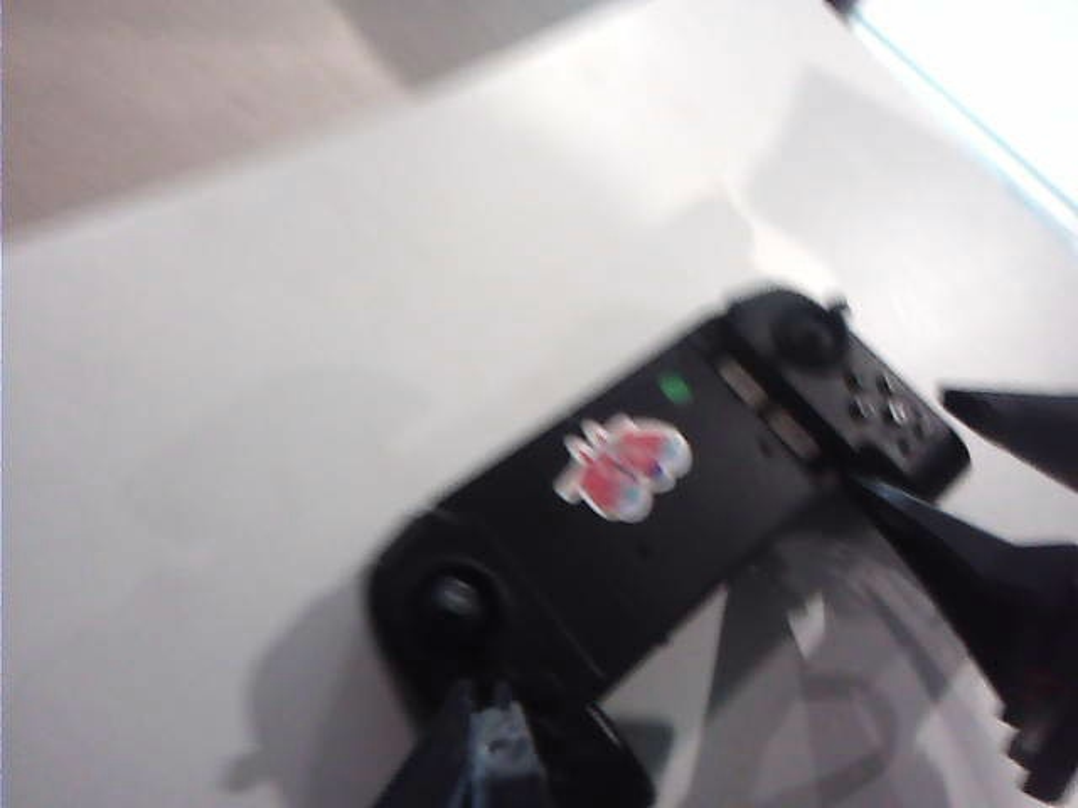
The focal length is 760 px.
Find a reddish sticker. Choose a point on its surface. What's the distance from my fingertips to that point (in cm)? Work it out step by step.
Where the fingertips would meet: at (478, 712), depth ≈ 9.5 cm
Reddish sticker: at (627, 462), depth ≈ 27.1 cm
Forward = object depth - fingertip depth = 27.1 - 9.5 = 17.6 cm
Right of the fingertips ≈ 3.6 cm
Down from the fingertips ≈ -1.8 cm
Distance = sqrt(forward^2 + right^2 + down^2) = sqrt(17.6^2 + 3.6^2 + (-1.8)^2) = 18.1 cm
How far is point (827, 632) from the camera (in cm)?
29.3
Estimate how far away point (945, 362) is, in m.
0.363
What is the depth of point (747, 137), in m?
0.393
